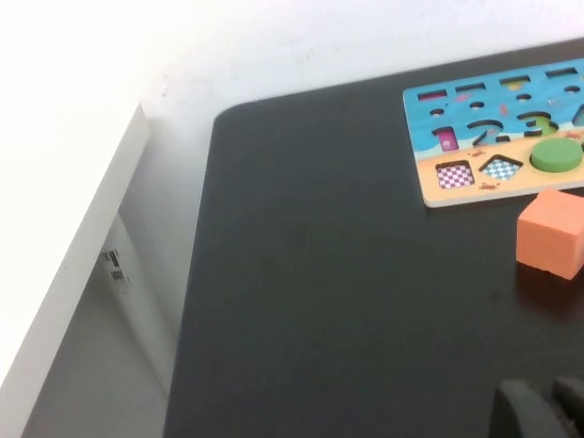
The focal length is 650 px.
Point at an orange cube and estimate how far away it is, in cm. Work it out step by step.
Location: (558, 226)
Edge pixels: (547, 270), (568, 194)
Apparent size = √((568 − 547)² + (270 − 194)²) = 79 px
Physical size ≈ 4.7 cm
Distance from the camera = focal length × physical size / apparent size = 650 × 4.7 / 79 = 38.7 cm
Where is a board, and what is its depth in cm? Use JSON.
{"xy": [477, 128], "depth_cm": 52.3}
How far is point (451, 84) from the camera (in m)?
0.589
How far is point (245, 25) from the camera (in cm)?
61.6
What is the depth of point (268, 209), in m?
0.497
